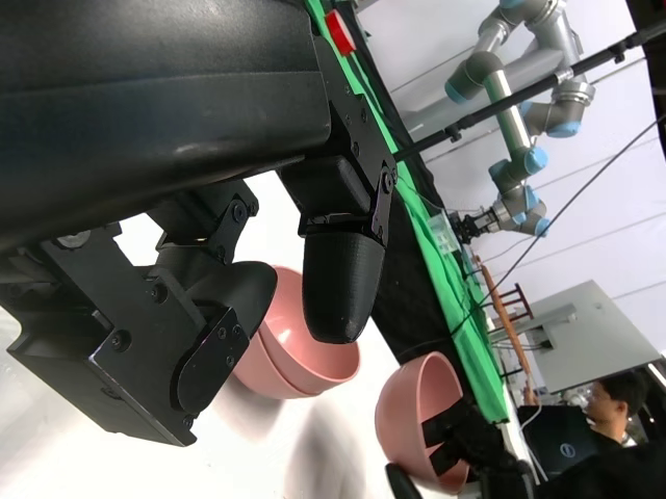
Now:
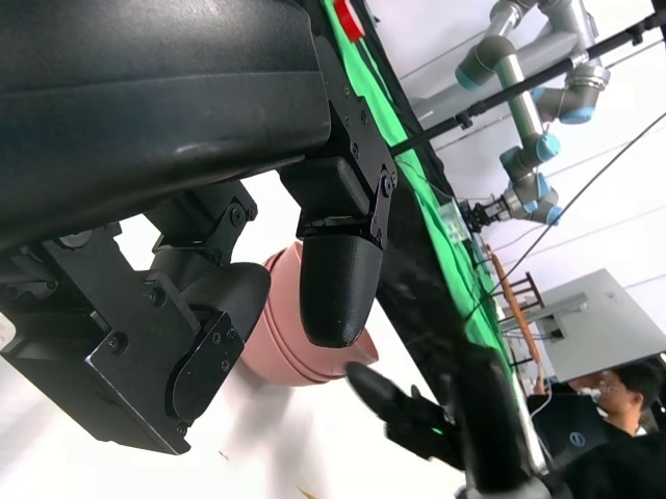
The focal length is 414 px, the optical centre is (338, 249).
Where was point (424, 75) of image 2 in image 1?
[413, 89]
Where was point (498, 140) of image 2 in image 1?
[487, 153]
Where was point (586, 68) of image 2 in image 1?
[571, 83]
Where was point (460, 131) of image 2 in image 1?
[449, 144]
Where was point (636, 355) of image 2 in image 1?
[625, 365]
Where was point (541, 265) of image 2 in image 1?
[530, 276]
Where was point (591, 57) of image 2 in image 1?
[576, 74]
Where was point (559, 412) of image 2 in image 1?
[549, 423]
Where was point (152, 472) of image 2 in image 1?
[140, 484]
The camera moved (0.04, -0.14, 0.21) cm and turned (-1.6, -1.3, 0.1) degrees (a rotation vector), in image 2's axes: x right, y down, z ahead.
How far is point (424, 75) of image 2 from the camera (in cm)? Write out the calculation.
Match in image 1: (413, 89)
Lens distortion: small
Without the rotation = (413, 89) rotated by (1.6, 1.3, -0.1) degrees = (423, 75)
Disparity in x = 423 - 424 = -1 px, too small to triangulate
Estimated depth ≈ 210.5 cm
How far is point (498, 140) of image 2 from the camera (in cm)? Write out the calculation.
Match in image 1: (487, 153)
Lens distortion: small
Without the rotation = (487, 153) rotated by (1.6, 1.3, -0.1) degrees = (499, 140)
Disparity in x = 499 - 498 = 1 px, too small to triangulate
Estimated depth ≈ 206.4 cm
